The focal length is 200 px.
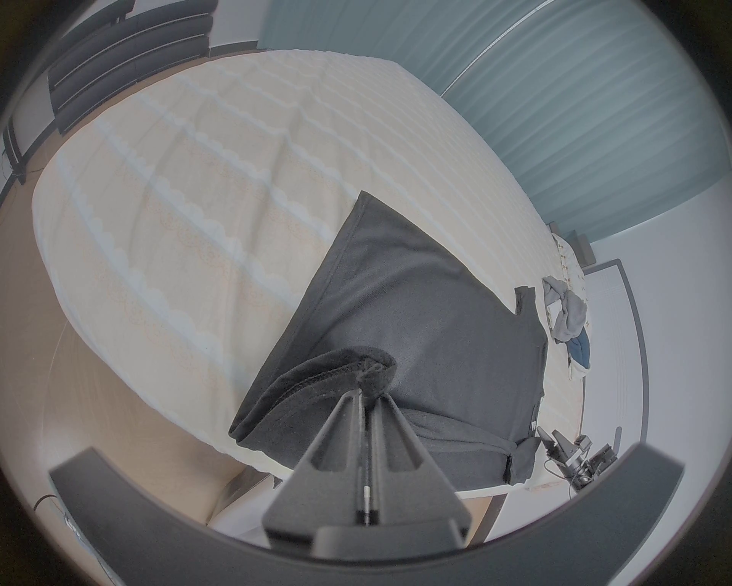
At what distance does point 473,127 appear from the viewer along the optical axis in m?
0.956

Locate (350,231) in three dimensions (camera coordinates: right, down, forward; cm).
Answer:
(-1.5, -6.8, 21.2)

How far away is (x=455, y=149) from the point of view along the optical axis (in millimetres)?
493

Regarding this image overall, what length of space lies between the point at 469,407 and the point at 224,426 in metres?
0.281

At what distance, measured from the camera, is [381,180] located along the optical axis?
0.888 ft

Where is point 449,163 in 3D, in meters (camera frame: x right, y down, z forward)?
(0.216, -0.331, 0.424)

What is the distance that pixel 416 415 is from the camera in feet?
0.604

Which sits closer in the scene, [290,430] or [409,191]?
[290,430]

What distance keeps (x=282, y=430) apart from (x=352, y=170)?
0.994ft

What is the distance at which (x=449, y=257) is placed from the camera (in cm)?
28.2

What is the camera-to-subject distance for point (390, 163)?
295 mm

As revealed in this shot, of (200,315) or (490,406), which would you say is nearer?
(200,315)

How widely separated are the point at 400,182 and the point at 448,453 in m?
0.399

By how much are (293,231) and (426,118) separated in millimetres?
622

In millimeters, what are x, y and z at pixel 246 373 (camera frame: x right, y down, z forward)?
(-94, 64, 136)

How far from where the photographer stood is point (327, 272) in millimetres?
188

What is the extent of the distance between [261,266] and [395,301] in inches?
5.47

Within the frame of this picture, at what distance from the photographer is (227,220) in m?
0.154

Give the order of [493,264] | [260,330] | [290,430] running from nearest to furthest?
1. [290,430]
2. [260,330]
3. [493,264]

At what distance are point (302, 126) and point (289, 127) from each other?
2.1cm

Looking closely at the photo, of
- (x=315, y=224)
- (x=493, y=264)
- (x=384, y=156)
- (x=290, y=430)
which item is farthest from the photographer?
(x=493, y=264)

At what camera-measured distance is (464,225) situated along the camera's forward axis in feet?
1.164

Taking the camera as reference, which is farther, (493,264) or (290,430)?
(493,264)
